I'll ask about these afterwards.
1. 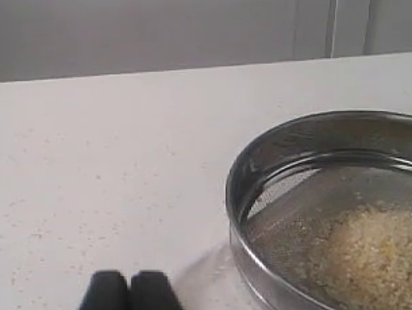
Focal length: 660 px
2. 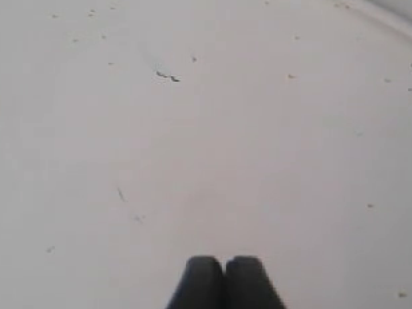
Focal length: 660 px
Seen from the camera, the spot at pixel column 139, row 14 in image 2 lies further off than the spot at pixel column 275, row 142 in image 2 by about 0.071 meters.
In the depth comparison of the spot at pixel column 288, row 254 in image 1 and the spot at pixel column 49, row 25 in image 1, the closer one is the spot at pixel column 288, row 254 in image 1.
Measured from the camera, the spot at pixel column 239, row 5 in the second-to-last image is 1.077 meters away.
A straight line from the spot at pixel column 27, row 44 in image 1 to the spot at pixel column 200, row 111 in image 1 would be 0.513 meters long.
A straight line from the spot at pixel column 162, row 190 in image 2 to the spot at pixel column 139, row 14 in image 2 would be 0.121 meters long.
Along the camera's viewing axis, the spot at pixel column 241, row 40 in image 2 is 0.321 meters out.
